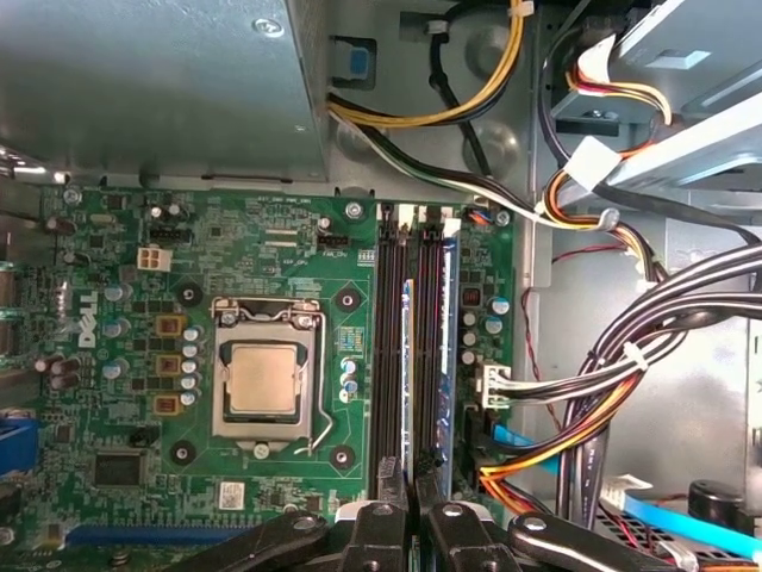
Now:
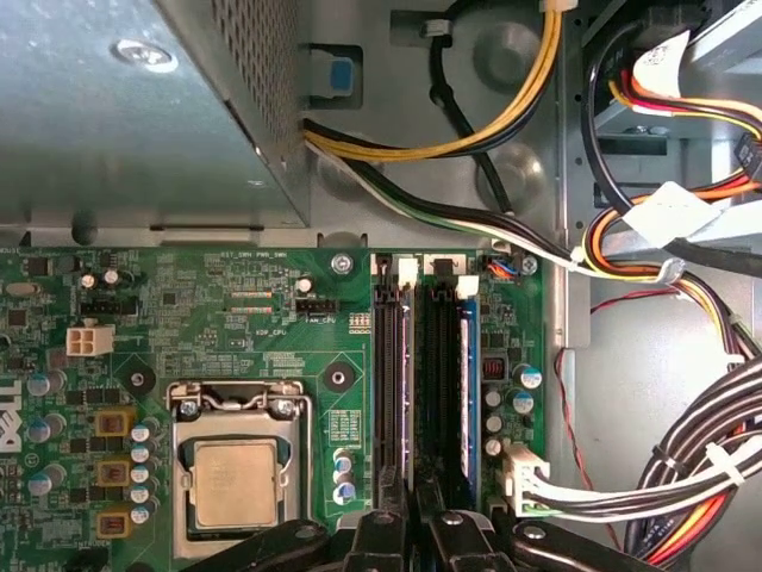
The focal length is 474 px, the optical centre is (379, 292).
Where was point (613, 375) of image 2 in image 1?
[571, 315]
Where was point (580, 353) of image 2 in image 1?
[543, 296]
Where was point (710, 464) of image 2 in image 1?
[625, 357]
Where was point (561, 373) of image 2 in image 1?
[526, 308]
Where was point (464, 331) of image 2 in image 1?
[448, 262]
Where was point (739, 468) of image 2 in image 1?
[645, 357]
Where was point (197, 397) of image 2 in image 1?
[235, 309]
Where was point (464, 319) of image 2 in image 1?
[448, 253]
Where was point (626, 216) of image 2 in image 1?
[566, 167]
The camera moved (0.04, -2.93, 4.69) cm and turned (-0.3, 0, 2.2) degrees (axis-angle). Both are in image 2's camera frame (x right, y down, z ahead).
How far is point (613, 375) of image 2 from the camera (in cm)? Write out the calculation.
In image 1: (571, 315)
Lens distortion: small
With the camera's turn undone = (571, 315) rotated by (0.3, 0, -2.2) degrees = (572, 305)
Parallax in y = 305 - 375 = -70 px
Pixels from centre = 305 - 292 = 13 px
Depth = (focal length · move down - pixels from centre · move ahead) / parallax = (474 · (-2.93) - 13 · 4.69) / (-70) = (-1388.82 - 60.97) / (-70) = -1449.79 / (-70) = 20.7 cm
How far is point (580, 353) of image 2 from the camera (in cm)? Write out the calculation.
In image 1: (543, 296)
Lens distortion: small
With the camera's turn undone = (543, 296) rotated by (0.3, 0, -2.2) degrees = (543, 287)
Parallax in y = 287 - 353 = -66 px
Pixels from centre = 287 - 292 = -5 px
Depth = (focal length · move down - pixels from centre · move ahead) / parallax = (474 · (-2.93) - (-5) · 4.69) / (-66) = (-1388.82 - (-23.45)) / (-66) = -1365.37 / (-66) = 20.7 cm
